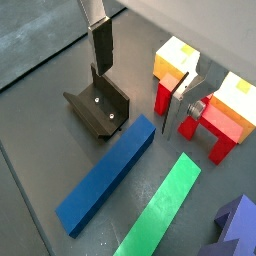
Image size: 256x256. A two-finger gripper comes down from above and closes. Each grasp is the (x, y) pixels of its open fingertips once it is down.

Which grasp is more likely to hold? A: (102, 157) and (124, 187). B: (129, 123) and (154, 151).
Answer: A

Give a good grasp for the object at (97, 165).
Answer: [[105, 149], [125, 195]]

